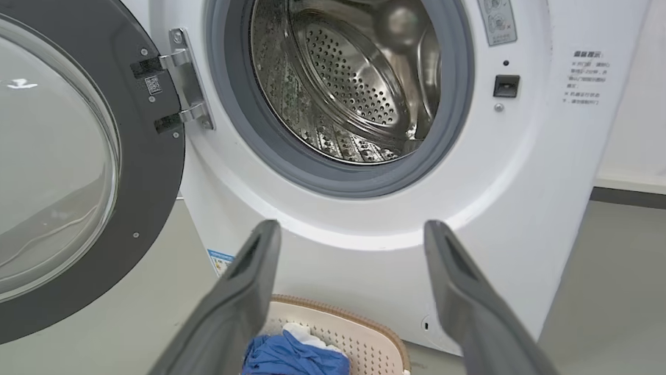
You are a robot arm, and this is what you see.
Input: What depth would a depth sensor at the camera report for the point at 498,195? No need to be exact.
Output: About 41 cm from the camera.
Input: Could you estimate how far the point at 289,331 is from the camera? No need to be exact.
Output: Somewhere near 59 cm.
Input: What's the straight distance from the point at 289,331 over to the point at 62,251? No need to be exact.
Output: Around 34 cm, point to point.
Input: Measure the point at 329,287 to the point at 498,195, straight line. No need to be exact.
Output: Roughly 34 cm in a straight line.
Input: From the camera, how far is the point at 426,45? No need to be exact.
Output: It's 72 cm away.
